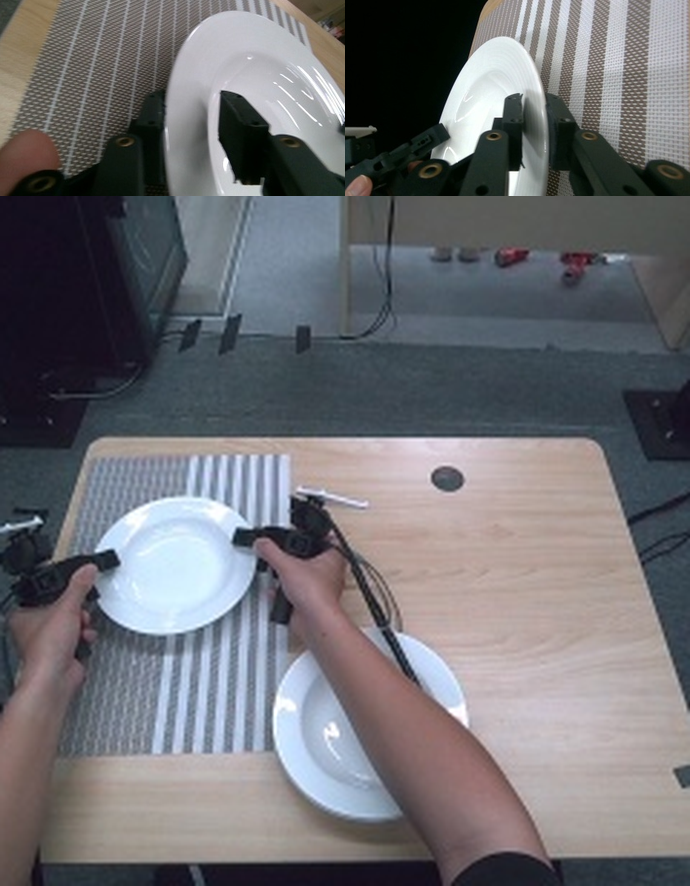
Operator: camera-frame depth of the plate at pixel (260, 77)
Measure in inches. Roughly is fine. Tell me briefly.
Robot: About 7 inches from the camera.
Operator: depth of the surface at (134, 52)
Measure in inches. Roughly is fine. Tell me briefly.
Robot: About 5 inches from the camera.
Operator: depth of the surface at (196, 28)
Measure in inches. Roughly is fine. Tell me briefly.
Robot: About 4 inches from the camera.
